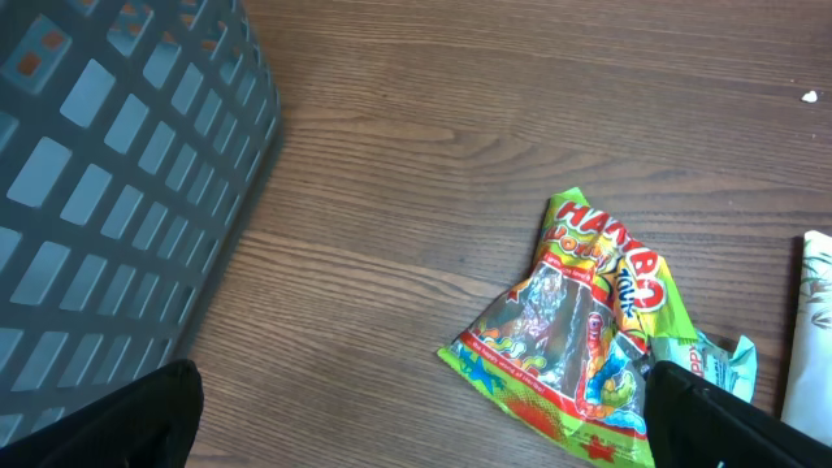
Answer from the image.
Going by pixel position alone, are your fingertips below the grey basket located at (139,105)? yes
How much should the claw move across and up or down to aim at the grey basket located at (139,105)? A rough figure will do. 5 inches left, then 2 inches up
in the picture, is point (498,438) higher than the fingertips no
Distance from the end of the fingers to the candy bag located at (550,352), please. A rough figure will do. around 8 inches
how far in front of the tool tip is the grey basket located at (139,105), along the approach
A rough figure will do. around 5 inches
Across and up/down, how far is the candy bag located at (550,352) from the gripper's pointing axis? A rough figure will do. 3 inches right, then 4 inches down
